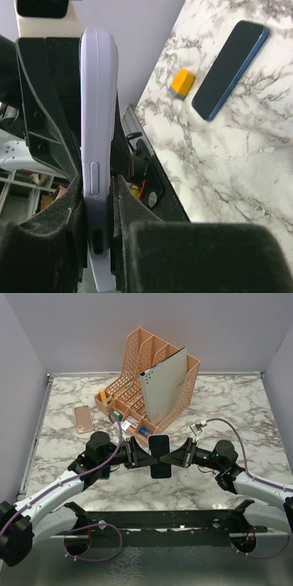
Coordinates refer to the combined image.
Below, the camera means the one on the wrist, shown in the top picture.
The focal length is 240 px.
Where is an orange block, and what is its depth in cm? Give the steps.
Location: (182, 82)
Edge pixels: (174, 96), (189, 71)
Span in pixels = √((189 - 174)² + (96 - 71)²) = 29 px
True span ≈ 5.3 cm
Distance = focal length × true span / span in pixels = 240 × 5.3 / 29 = 43.9 cm
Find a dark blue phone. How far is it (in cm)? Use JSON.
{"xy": [229, 67], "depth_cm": 35.2}
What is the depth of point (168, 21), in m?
0.640
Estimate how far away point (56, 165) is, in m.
0.194
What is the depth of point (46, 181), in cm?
251.4
